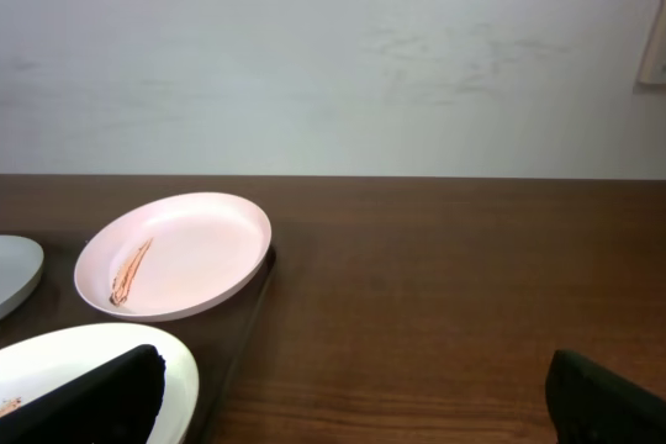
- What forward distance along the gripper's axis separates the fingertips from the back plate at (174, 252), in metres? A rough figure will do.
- Around 0.30 m to go.
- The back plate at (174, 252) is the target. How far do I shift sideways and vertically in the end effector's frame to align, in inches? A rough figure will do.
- Shift 8 in to the left and 5 in down.
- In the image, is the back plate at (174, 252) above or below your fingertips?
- In the image, the back plate at (174, 252) is above the fingertips.
